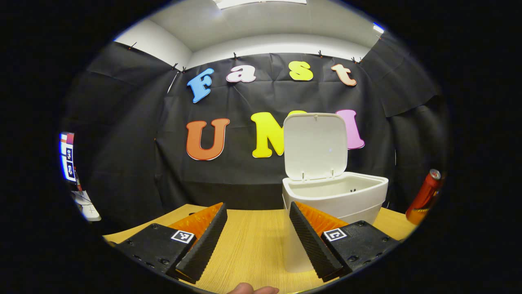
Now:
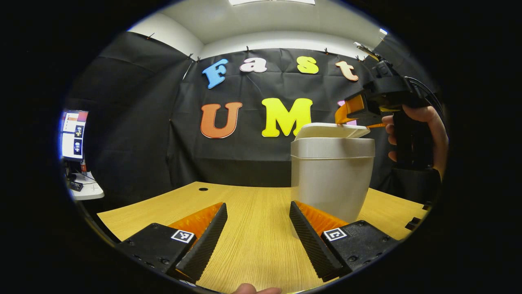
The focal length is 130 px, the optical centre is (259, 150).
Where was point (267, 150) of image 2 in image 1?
[259, 172]
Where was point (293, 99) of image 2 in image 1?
[285, 111]
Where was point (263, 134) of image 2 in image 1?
[254, 154]
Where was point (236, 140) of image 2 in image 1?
[224, 162]
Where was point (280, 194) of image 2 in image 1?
[275, 222]
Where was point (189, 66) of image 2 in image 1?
[174, 78]
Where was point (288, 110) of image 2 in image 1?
[281, 125]
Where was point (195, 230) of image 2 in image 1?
on the gripper
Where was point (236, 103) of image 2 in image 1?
[223, 120]
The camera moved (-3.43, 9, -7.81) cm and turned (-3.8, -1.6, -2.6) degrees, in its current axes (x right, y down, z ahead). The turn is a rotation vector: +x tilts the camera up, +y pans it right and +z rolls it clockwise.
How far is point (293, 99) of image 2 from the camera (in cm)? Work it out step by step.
Same point in image 1: (285, 111)
Lens distortion: too large to triangulate
Depth ≈ 83.4 cm
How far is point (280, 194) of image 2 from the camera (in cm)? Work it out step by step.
Same point in image 1: (275, 222)
Lens distortion: too large to triangulate
Depth ≈ 60.2 cm
